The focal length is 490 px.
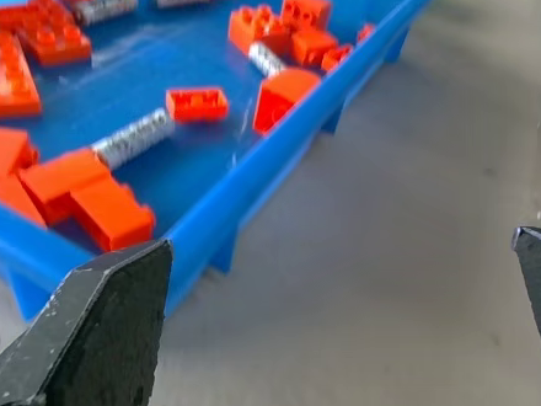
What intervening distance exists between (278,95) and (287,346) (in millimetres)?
129

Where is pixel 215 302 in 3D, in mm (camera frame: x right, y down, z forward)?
(-22, 41, 202)

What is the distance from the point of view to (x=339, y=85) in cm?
23.7

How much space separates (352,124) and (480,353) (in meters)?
0.174

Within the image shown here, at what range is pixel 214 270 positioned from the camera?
0.698 ft

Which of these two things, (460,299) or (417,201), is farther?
(417,201)

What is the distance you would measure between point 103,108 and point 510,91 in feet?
1.129

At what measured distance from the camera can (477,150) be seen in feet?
1.122

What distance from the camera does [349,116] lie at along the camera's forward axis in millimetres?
337

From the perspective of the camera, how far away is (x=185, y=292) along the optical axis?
0.663 ft

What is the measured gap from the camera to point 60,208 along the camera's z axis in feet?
0.659

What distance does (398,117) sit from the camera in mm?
351

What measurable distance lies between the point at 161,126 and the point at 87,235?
72mm

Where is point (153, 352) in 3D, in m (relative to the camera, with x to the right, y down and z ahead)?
(-0.022, 0.028, 0.090)

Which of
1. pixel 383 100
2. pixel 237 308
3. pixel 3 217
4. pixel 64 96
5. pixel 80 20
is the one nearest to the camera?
pixel 3 217

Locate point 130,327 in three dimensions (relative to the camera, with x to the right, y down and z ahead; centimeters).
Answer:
(-2.2, 2.0, 7.9)

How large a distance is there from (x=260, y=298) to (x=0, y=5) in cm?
24.4

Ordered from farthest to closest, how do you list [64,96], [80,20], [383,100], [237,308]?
[383,100]
[80,20]
[64,96]
[237,308]

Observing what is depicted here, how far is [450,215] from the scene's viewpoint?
0.918ft

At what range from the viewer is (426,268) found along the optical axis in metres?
0.243

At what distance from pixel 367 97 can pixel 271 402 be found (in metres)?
0.250

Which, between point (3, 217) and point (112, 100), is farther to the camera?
point (112, 100)
